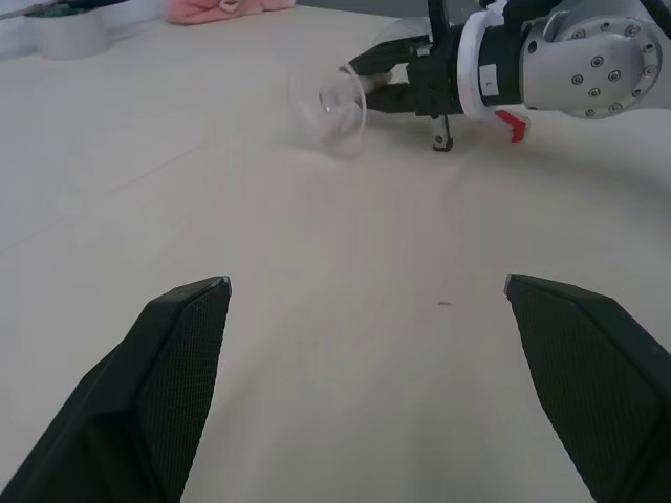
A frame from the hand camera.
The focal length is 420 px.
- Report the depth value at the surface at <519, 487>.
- 0.13m
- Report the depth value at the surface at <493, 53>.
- 0.25m
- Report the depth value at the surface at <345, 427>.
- 0.15m
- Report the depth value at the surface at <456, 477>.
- 0.13m
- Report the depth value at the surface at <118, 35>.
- 0.60m
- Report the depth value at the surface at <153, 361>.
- 0.06m
